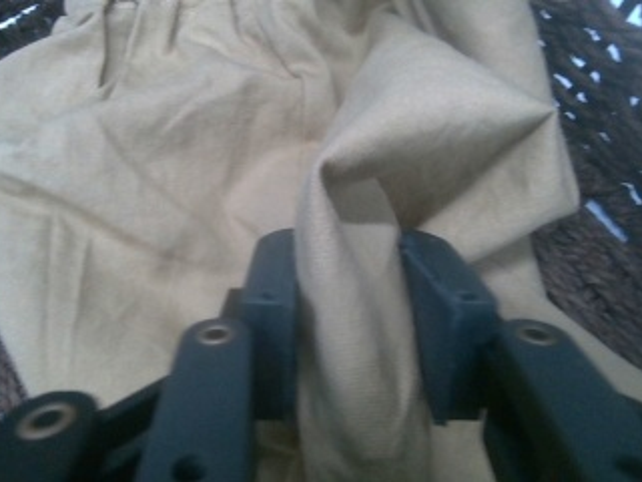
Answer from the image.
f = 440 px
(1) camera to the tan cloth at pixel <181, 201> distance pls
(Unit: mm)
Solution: 135 mm
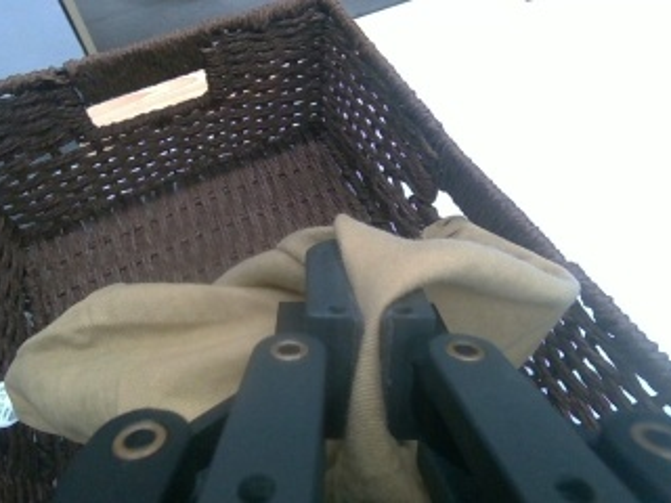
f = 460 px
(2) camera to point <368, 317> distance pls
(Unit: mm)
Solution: 88 mm
